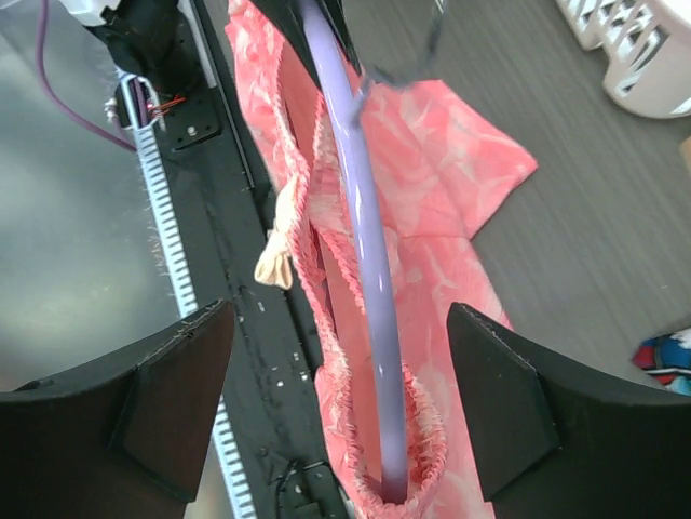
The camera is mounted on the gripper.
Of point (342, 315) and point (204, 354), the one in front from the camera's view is point (204, 354).
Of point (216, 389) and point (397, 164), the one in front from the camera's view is point (216, 389).
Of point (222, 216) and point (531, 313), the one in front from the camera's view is point (531, 313).
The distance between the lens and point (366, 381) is 191 mm.
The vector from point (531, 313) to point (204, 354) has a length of 398 mm.
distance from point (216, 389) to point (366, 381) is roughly 79 mm
